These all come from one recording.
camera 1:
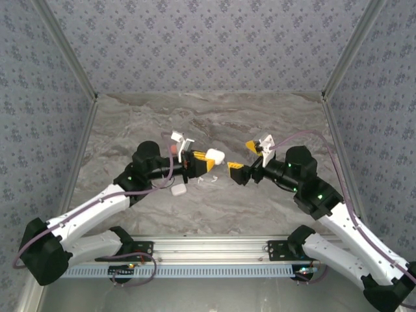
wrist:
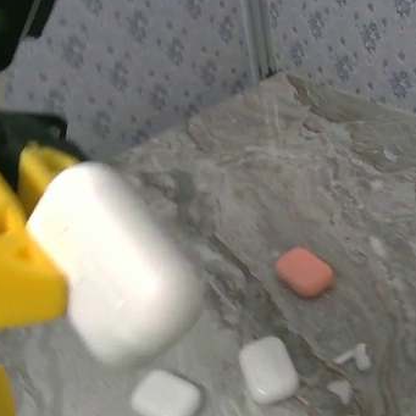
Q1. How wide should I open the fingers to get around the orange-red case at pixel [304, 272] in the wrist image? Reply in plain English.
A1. Probably around 6.2 centimeters.

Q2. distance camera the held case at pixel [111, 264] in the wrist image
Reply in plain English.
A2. 12.6 centimeters.

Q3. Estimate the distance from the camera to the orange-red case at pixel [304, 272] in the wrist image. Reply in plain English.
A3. Around 49.4 centimeters.

